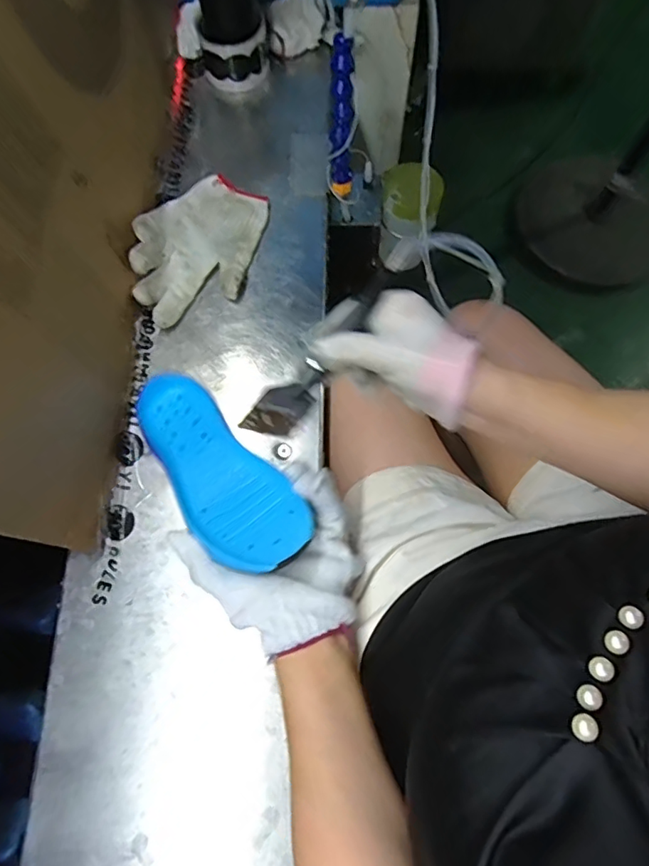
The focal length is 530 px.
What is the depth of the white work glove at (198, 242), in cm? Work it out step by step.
Endpoints: (266, 198), (158, 328)
Physical size ≈ 18.4 cm
Size in the image = √((266 - 158)² + (328 - 198)²) = 169 px
Depth = focal length × physical size / size in the image = 530 × 18.4 / 169 = 57.7 cm
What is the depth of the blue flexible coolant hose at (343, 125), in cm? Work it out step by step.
Endpoints: (344, 35), (340, 198)
Physical size ≈ 17.4 cm
Size in the image = √((344 - 340)² + (198 - 35)²) = 163 px
Depth = focal length × physical size / size in the image = 530 × 17.4 / 163 = 56.6 cm
